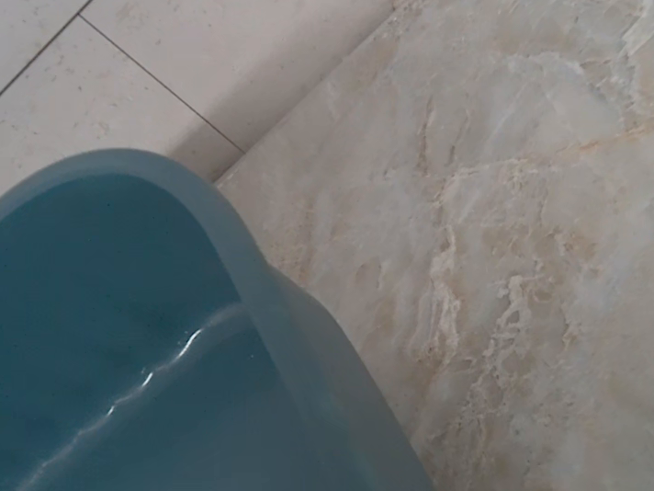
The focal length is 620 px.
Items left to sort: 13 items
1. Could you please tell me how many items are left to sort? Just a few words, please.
13 items
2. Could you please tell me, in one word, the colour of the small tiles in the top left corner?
White
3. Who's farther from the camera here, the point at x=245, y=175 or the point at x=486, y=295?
The point at x=245, y=175
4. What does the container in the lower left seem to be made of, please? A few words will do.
Smooth, shiny plastic
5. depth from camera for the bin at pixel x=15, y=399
20.5 centimetres
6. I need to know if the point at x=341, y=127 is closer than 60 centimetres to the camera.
Yep
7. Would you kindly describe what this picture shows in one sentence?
A close view from above shows part of a teal container with a rounded rim, next to a marbled beige and grey surface and some pale tiles.
